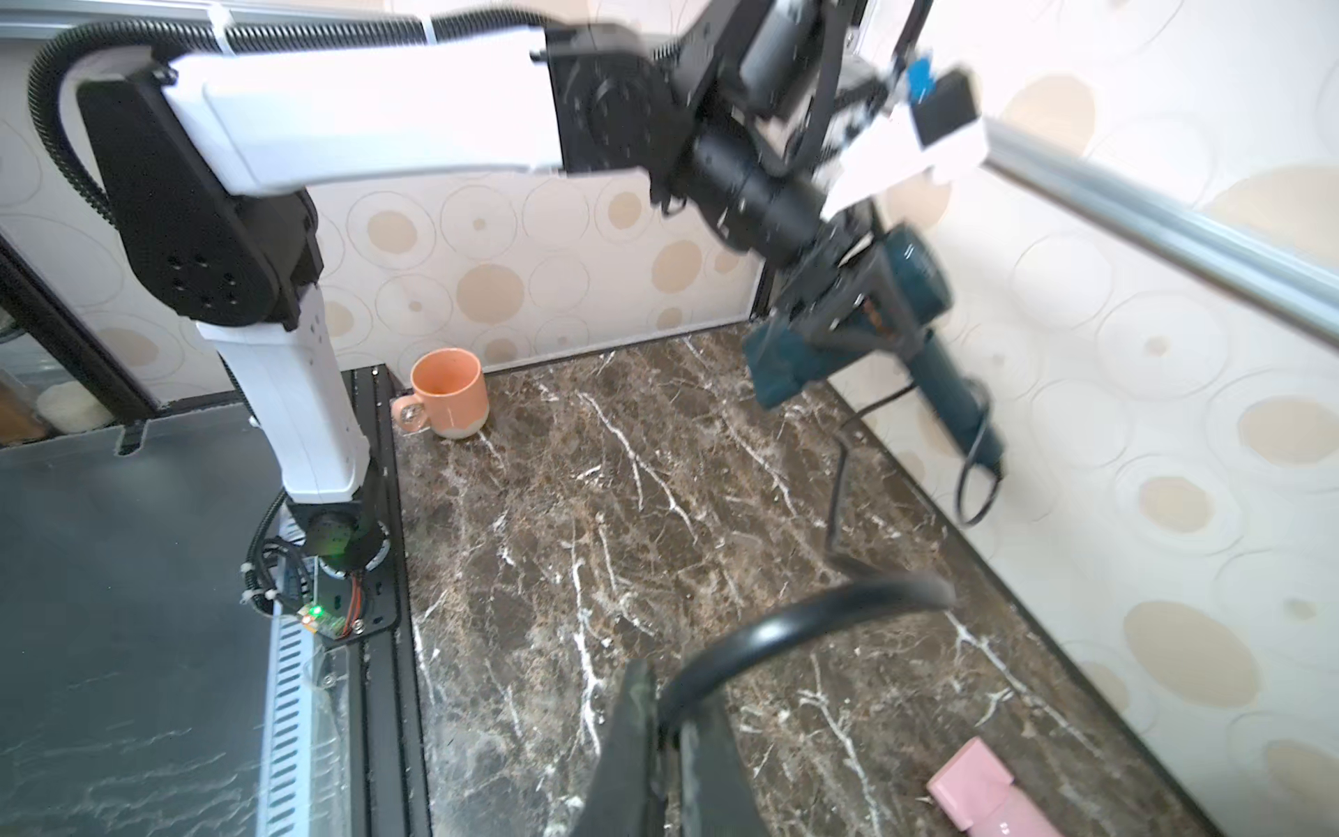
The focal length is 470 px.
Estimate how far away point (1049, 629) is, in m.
0.64
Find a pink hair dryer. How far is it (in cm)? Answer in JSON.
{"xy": [973, 789], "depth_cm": 44.6}
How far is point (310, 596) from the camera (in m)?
0.52
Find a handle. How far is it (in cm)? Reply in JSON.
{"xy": [406, 408], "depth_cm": 61.6}
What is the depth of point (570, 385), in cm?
78.1
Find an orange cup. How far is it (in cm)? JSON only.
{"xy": [448, 402], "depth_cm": 61.8}
